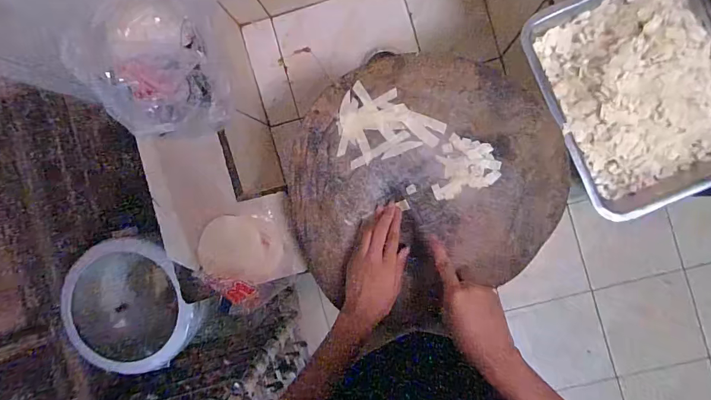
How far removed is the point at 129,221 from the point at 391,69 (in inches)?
28.44

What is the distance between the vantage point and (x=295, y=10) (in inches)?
34.86

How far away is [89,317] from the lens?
34.24 inches

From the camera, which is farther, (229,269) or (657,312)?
(657,312)

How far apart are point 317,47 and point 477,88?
1.596 ft

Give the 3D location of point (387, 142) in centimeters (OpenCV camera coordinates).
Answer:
(4.4, -7.9, 53.6)

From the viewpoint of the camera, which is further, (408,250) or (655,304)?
(655,304)

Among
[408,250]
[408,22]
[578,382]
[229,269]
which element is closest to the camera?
[408,250]

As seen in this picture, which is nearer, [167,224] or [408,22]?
[167,224]

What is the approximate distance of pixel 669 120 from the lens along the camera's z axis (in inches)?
19.80

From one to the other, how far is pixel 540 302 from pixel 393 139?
103.6cm

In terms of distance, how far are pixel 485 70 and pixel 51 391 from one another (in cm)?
100.9

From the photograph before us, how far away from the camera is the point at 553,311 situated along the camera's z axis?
129.6 cm

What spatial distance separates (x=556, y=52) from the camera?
0.546 metres

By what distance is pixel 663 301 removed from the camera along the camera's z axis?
1.331m

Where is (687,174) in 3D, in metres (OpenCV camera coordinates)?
(0.473, -0.036, 0.551)

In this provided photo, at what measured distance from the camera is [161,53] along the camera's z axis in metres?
0.626

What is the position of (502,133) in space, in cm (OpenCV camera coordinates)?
(19.7, -9.0, 52.2)

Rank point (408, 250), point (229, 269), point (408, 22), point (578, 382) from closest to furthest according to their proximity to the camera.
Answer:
point (408, 250)
point (229, 269)
point (408, 22)
point (578, 382)

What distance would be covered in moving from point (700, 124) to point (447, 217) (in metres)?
0.360

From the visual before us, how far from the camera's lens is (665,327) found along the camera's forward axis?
4.353 feet

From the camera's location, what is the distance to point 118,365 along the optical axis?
91.0 cm

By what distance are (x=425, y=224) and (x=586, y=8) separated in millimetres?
379
